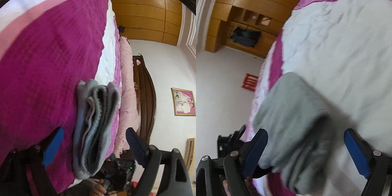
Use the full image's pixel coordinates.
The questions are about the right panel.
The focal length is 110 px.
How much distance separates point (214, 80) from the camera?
201.6 centimetres

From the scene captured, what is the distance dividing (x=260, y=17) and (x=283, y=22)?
0.663m

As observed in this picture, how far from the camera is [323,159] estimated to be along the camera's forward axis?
0.110m

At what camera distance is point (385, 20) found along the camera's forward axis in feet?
0.224

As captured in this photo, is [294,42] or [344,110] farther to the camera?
[294,42]

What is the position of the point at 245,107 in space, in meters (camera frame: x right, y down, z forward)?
(-0.928, 0.182, 2.028)

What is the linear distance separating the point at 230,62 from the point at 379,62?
3207mm

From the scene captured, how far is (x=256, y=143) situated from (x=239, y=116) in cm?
202.9

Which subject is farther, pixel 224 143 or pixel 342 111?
pixel 224 143

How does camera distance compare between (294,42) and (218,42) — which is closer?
(294,42)

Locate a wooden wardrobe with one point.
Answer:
(235, 8)

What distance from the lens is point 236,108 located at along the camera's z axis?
1927mm

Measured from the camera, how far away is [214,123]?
4.968 feet

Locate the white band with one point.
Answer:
[371,67]

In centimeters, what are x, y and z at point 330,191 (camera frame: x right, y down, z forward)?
(3.6, 10.0, 8.6)

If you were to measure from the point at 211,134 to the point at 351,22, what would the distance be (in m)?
1.976

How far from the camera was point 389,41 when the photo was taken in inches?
2.62

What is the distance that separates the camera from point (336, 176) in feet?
0.292

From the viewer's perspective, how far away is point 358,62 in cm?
10.1
